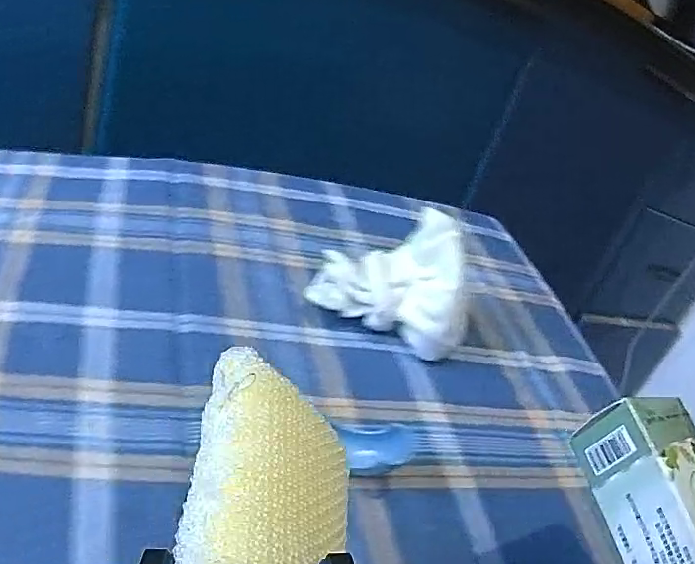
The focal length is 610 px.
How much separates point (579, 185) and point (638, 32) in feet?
0.81

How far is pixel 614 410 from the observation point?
0.545 ft

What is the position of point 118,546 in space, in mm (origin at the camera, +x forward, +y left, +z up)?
(175, 74, -85)

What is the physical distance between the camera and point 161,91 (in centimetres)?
54.6

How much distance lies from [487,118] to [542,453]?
0.52 m

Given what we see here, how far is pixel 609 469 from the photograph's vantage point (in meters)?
0.16

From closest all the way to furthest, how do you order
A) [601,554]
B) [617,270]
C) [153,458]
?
[153,458], [601,554], [617,270]

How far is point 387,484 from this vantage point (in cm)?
23.7

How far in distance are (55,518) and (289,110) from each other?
0.51 m

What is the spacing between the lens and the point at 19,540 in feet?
0.53

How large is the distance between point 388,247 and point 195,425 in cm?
20.8

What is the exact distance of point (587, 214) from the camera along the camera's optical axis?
89.6 cm

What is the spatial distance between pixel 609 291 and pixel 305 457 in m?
1.05

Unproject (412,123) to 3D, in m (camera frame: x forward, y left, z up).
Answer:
(0.683, -0.077, 0.182)

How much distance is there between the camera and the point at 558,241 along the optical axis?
2.987ft

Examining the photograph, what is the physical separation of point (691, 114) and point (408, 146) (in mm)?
519

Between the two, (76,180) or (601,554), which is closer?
(601,554)

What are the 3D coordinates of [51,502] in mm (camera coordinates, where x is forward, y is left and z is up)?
(178, 99, -72)

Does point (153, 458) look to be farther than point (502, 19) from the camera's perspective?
No

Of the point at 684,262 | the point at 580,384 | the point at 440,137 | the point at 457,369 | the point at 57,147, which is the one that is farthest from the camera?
the point at 684,262

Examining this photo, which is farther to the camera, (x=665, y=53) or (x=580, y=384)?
(x=665, y=53)

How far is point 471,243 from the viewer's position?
0.45m

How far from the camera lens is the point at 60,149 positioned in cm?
53.6
